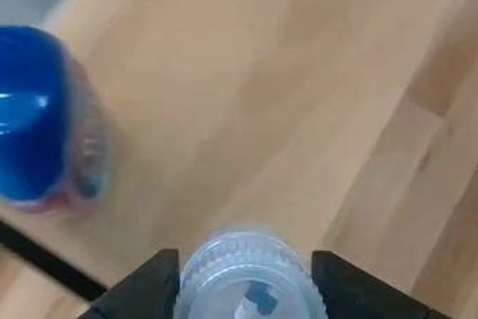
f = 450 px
Q1. What about the ribbed white cap at pixel 248,316, within 0.3 inches of the jaw tips?
A1. No

